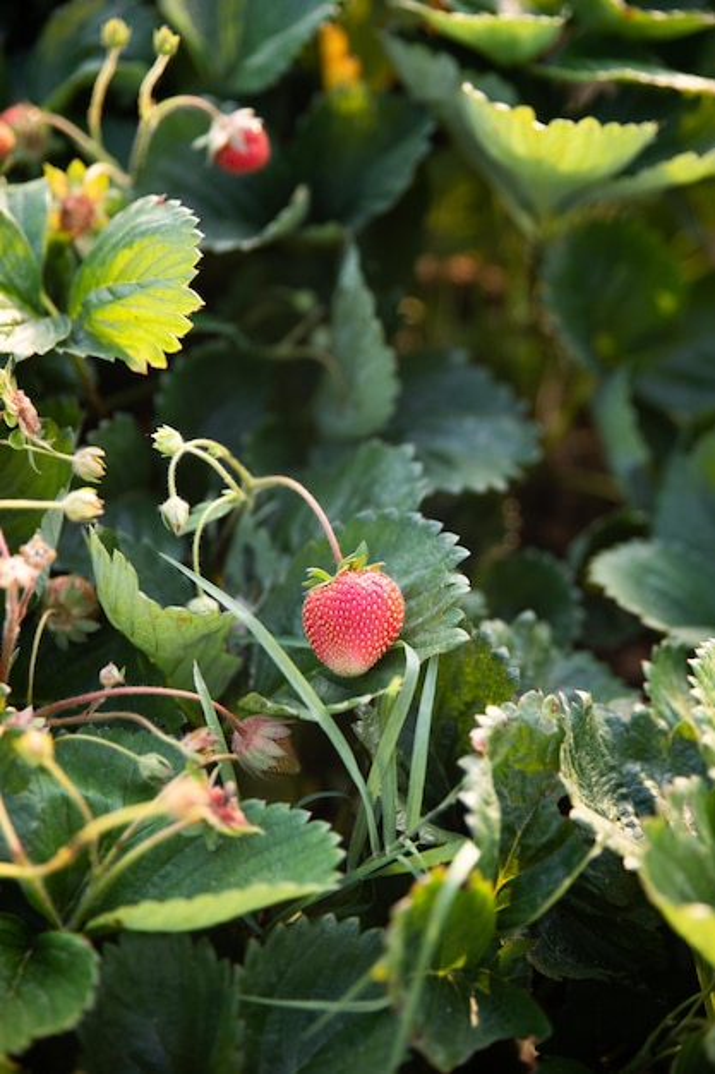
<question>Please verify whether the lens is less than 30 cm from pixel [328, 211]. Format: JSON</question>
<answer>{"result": false}</answer>
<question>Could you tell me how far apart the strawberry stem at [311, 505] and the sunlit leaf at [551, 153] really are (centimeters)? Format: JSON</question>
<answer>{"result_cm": 14}</answer>
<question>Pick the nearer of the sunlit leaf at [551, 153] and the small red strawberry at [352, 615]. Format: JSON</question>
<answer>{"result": "small red strawberry"}</answer>
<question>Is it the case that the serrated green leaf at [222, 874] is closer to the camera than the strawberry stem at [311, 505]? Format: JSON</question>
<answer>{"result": true}</answer>
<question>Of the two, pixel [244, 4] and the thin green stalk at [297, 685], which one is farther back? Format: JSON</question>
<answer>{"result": "pixel [244, 4]"}</answer>
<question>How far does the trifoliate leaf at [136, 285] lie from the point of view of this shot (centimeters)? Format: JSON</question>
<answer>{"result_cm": 46}</answer>
